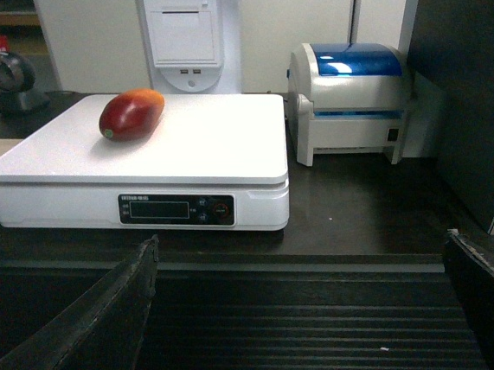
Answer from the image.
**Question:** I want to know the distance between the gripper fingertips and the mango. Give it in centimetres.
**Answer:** 37.5 cm

